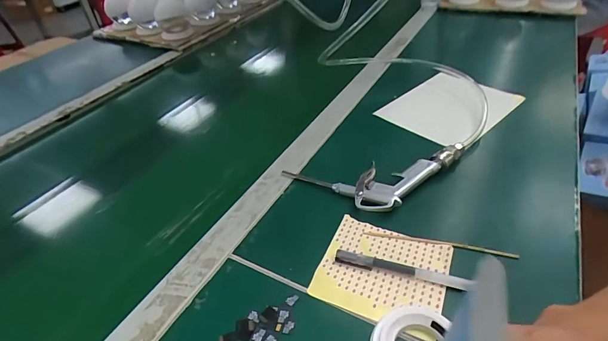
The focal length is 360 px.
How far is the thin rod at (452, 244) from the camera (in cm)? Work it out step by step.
Edge pixels: (367, 232), (519, 256)
Real size ≈ 15.2 cm
Size in the image = √((519 − 367)² + (256 − 232)²) = 154 px
Distance from the camera = focal length × real size / size in the image = 360 × 15.2 / 154 = 35.5 cm
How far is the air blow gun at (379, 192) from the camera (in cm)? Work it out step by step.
Edge pixels: (282, 174), (464, 145)
Real size ≈ 21.2 cm
Size in the image = √((464 − 282)² + (174 − 145)²) = 184 px
Distance from the camera = focal length × real size / size in the image = 360 × 21.2 / 184 = 41.5 cm
